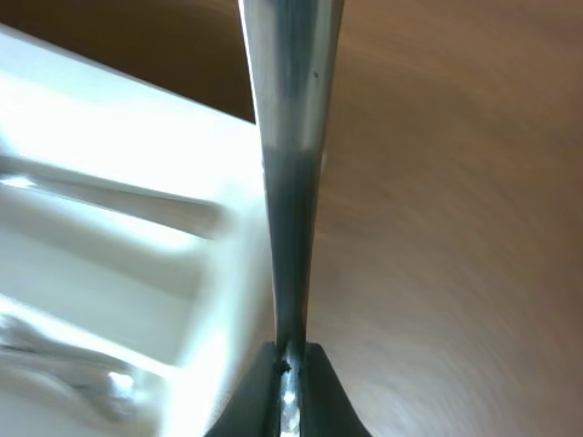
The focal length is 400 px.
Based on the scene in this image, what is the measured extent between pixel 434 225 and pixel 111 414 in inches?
8.71

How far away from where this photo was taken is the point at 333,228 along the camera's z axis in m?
0.213

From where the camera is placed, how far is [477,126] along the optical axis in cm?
20.0

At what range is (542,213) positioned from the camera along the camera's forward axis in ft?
0.668

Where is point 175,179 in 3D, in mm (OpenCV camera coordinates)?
(-63, -21, 213)

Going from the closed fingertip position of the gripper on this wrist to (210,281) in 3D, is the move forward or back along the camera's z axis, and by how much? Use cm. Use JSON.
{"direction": "forward", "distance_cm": 12.1}

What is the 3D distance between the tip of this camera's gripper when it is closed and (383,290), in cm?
13.1

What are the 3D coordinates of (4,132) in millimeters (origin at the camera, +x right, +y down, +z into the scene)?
(-164, -49, 221)

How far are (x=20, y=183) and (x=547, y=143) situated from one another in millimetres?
287

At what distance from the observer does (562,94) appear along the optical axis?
19.5 centimetres

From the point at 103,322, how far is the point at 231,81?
5.45 inches

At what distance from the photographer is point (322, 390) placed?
68 mm

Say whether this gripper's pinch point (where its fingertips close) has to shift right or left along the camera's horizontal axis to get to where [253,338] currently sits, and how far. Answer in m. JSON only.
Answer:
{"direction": "left", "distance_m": 0.020}

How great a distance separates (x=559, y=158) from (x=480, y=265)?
0.219 feet

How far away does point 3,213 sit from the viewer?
0.224 metres

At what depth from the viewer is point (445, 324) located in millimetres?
216

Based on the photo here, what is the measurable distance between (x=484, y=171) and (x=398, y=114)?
0.053m

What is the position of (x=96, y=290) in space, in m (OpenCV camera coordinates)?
(-0.105, 0.039, 0.210)

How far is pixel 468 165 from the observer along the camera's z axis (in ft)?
0.668

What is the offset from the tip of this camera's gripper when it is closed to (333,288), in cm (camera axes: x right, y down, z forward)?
(2.4, 0.4, 12.3)

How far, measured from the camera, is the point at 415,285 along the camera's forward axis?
21.4 cm

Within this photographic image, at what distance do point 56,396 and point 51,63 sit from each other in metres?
0.196
